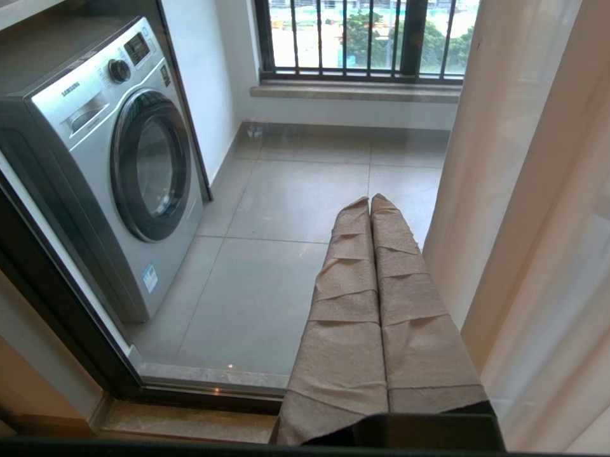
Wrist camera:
[request] At what distance from the camera does the door sill located at (206, 377) appear, in meters? Leave out the unit.
[reply] 1.2
[request] depth of the spot at (96, 377)
I need it in meters. Leave out the unit.
[reply] 1.1
[request] I need to know if the spot at (117, 299) is closer than 0.6 meters to the camera.
[reply] No.
[request] what depth is the spot at (158, 147) at
I need it in meters. Leave out the unit.
[reply] 1.2
[request] How far does the camera sit from the spot at (168, 339), in meters? Leave out the unit.
[reply] 1.3
[request] Find the distance between the door sill located at (206, 377) and the spot at (158, 147). I need it in meters. Leave out the unit.
[reply] 0.7
